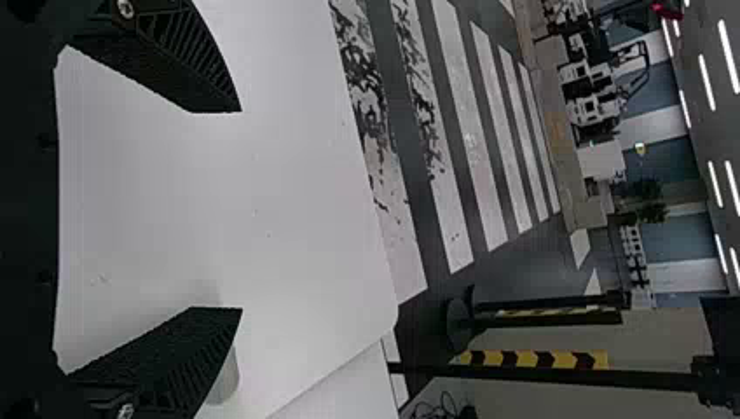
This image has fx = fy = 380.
Between the point at (461,220) and the point at (650,105), the object deeper in the scene is the point at (650,105).
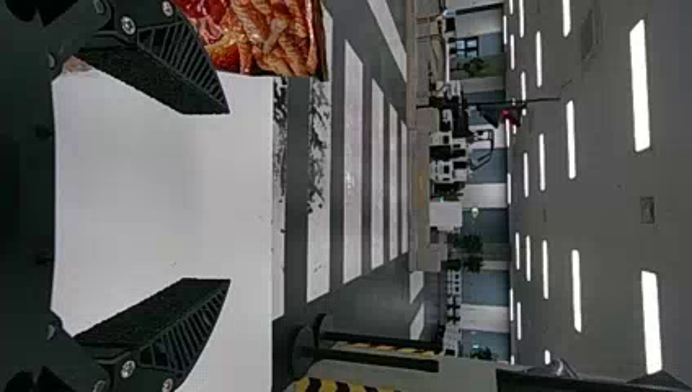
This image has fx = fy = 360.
Between the point at (379,44) and the point at (299,301), the object deeper in the scene is the point at (379,44).
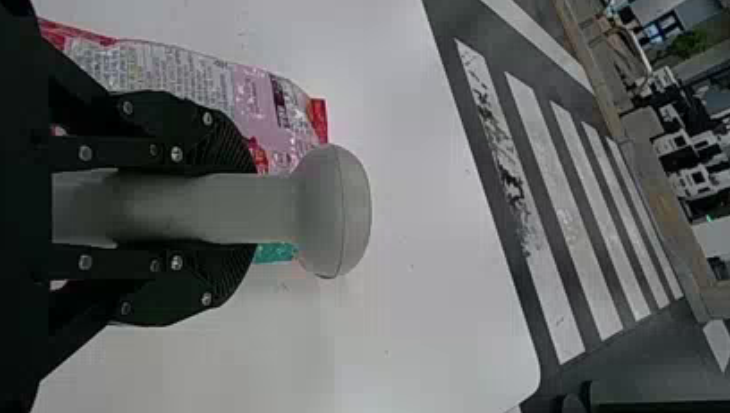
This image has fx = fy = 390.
Between the point at (419,174) and the snack bag seen at (170,74), the object deeper in the scene is the point at (419,174).
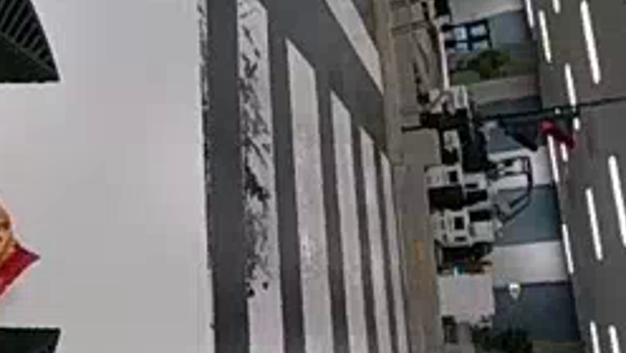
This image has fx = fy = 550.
Between the point at (473,16) and the point at (387,263), the object deeper in the scene is the point at (473,16).
